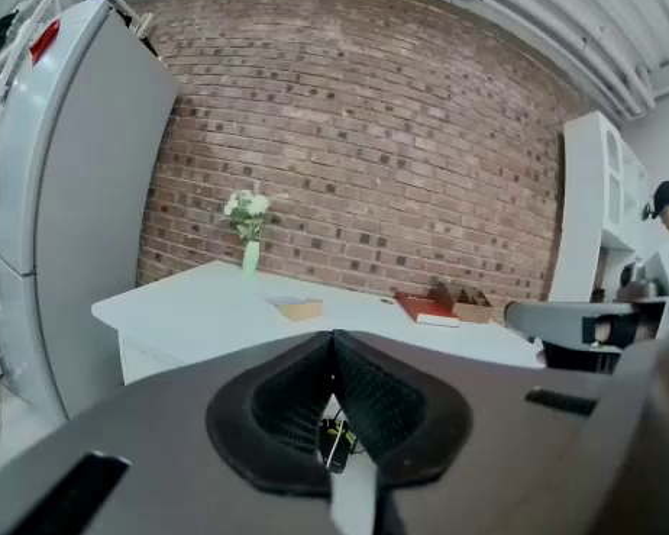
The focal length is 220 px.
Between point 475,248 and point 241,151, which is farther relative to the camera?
point 475,248

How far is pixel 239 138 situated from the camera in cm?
77.7

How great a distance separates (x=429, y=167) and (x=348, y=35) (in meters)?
0.765

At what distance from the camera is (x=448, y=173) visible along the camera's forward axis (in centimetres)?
85.8

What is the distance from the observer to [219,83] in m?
0.709

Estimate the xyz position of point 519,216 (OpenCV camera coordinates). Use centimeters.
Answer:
(96.8, -23.0, 92.3)

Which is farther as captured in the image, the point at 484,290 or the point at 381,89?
the point at 484,290

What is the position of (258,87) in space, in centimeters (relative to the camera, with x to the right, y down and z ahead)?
(-33.9, -77.8, 72.9)

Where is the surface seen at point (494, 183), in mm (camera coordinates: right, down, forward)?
(793, -386, 880)

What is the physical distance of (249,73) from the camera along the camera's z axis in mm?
709

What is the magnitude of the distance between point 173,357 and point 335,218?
28.33 inches

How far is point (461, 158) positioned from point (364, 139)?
471mm

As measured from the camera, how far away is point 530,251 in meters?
0.966

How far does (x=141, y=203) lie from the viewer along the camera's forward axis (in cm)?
71.9

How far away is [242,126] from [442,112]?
91.9cm

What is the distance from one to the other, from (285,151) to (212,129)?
0.363 meters

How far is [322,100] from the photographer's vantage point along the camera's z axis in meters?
0.762

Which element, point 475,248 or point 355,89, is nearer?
point 355,89

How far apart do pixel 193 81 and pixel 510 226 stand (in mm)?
1738

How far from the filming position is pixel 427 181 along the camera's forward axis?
0.861 meters

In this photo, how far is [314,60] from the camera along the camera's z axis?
71.3 centimetres
